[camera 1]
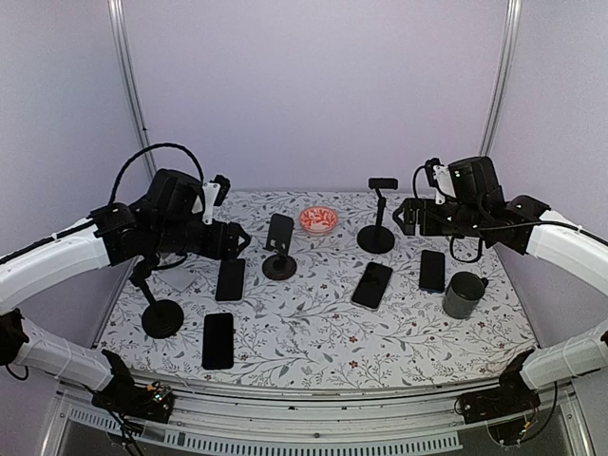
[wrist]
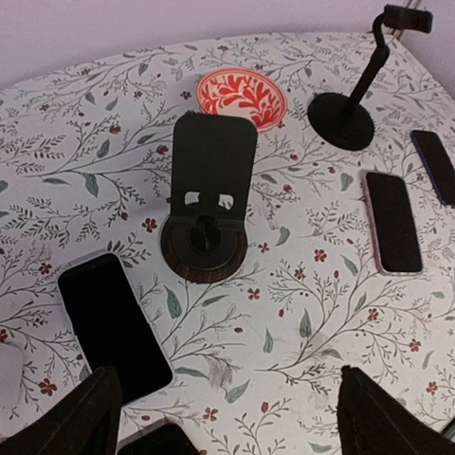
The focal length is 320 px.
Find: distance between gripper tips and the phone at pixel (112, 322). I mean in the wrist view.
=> 0.228 meters
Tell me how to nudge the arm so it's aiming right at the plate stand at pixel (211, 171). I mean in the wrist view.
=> Left by 0.014 meters, then up by 0.011 meters
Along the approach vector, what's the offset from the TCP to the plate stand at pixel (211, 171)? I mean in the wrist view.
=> 0.199 meters
